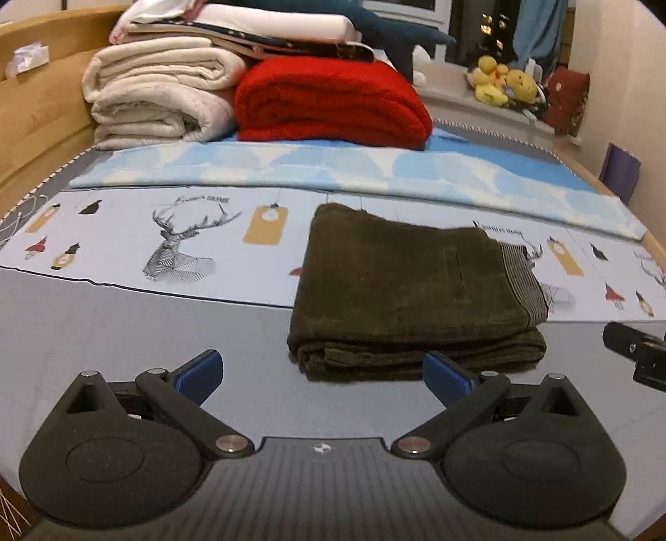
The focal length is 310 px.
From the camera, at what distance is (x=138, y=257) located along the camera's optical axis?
0.44 metres

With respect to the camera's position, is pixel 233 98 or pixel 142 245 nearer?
pixel 142 245

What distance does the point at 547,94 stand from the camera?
107.3 cm

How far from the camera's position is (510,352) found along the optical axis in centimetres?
30.5

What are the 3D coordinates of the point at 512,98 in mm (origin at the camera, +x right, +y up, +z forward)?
(914, 869, 1117)

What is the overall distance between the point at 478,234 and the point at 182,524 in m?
0.47

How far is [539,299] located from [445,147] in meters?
0.74

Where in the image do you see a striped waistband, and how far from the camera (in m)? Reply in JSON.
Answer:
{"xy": [522, 283], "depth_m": 0.336}

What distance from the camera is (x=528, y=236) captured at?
557 mm

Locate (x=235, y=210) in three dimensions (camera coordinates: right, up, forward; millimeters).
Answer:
(-167, 126, 556)

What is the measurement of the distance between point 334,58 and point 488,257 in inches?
28.73

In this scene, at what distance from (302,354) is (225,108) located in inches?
30.93

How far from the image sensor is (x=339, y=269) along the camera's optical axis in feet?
1.24

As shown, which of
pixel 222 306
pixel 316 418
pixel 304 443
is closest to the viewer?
pixel 304 443

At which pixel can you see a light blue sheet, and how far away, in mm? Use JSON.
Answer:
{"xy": [333, 166], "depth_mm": 715}

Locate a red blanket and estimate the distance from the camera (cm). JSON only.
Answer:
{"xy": [328, 104], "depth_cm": 74.2}

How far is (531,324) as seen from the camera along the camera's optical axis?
29.9 centimetres

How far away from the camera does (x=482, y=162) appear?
800 mm

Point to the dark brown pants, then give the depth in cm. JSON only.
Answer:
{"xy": [408, 286], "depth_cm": 36.3}

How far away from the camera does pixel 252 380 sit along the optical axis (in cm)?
30.9

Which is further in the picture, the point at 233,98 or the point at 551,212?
the point at 233,98
